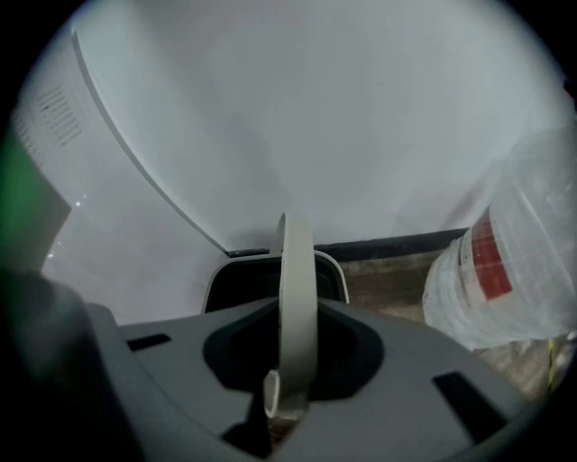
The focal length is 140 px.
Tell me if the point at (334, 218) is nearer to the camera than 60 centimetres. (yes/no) yes
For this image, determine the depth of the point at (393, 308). Around 28.1 centimetres.
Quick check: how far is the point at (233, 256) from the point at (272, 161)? Roughly 34.2 centimetres in a straight line.
